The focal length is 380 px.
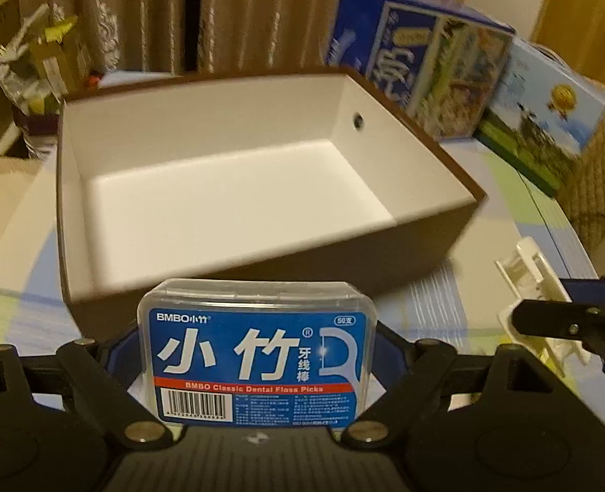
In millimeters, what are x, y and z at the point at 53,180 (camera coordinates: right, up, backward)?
(-293, 76, -376)

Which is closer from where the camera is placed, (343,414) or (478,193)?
(343,414)

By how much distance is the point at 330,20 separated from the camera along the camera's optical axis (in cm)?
129.7

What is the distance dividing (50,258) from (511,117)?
0.710m

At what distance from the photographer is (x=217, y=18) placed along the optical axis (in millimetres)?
1247

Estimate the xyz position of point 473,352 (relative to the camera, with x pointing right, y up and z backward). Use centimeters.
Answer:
(17.5, -10.8, -35.0)

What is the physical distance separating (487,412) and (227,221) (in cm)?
35.4

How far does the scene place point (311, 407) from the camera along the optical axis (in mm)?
121

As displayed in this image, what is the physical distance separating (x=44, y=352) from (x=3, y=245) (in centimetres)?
14.1

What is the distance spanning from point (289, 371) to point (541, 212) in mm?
590

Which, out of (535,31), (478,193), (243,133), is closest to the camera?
(478,193)

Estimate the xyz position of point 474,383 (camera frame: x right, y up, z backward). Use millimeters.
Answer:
(47, -37, -90)

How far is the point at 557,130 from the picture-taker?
51.2 centimetres

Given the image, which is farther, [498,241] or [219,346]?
[498,241]

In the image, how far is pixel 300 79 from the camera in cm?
42.2

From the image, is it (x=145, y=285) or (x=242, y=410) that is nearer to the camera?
(x=242, y=410)

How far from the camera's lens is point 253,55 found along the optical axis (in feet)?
4.616

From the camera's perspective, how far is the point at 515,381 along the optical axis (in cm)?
8.4

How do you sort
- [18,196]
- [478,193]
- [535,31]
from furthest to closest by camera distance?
[18,196]
[535,31]
[478,193]

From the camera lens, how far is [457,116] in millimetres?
566

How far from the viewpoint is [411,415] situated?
6.8 cm

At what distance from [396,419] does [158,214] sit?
361 millimetres

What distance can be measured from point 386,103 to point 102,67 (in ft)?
5.106
